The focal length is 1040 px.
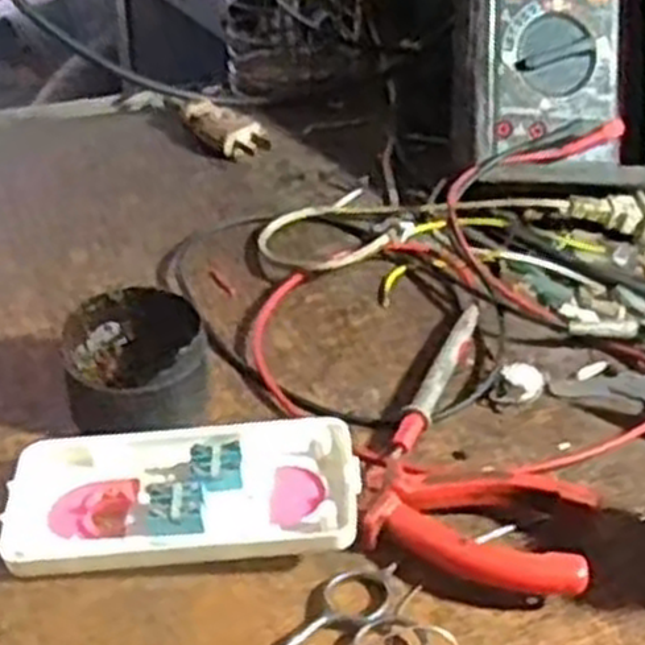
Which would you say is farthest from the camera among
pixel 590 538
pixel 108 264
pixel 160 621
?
pixel 108 264

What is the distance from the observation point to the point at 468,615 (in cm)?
35.6

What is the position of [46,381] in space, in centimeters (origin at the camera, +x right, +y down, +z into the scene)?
(-12.0, 2.6, 45.4)

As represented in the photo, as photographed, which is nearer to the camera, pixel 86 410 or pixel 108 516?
pixel 108 516

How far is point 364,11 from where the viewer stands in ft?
2.167

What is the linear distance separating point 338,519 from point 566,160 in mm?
281

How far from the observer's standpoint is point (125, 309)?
44.3 centimetres

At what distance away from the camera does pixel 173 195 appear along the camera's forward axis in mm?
582

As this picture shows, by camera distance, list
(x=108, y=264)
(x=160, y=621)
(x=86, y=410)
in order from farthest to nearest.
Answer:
(x=108, y=264)
(x=86, y=410)
(x=160, y=621)

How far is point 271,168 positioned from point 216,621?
322 millimetres

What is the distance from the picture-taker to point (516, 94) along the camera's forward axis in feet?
1.852

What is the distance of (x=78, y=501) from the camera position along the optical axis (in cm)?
38.8

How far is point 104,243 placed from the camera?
1.774ft

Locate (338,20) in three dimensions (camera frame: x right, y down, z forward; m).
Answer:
(0.010, -0.188, 0.666)

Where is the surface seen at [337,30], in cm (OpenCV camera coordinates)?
(1.0, -18.3, 66.9)

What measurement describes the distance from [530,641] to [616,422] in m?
0.127

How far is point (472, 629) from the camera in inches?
13.87

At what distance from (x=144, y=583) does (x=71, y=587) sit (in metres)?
0.025

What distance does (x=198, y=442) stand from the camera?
39.4 centimetres

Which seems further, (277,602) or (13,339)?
(13,339)

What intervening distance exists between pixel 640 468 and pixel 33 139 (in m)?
0.402

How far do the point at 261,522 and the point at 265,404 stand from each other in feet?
0.262

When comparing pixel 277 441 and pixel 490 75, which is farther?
pixel 490 75
